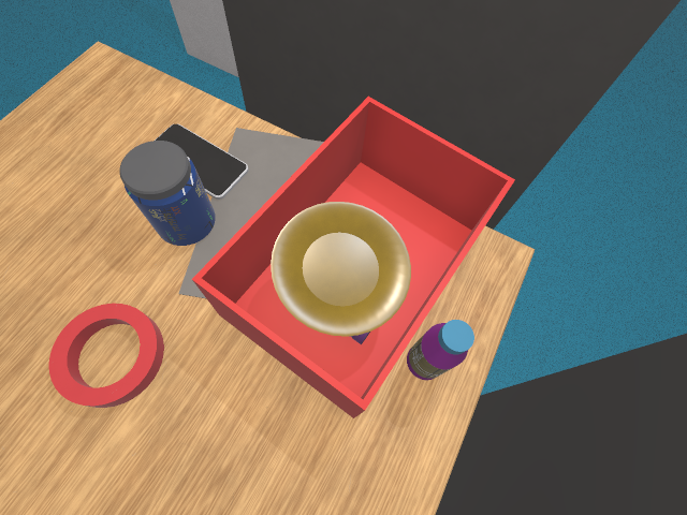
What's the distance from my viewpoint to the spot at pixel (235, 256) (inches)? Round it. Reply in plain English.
17 inches, roughly.
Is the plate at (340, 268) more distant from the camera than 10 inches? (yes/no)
Yes
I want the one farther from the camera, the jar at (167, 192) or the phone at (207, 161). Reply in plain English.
the phone
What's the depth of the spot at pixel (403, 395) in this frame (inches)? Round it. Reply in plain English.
The camera is 19 inches from the spot at pixel (403, 395).
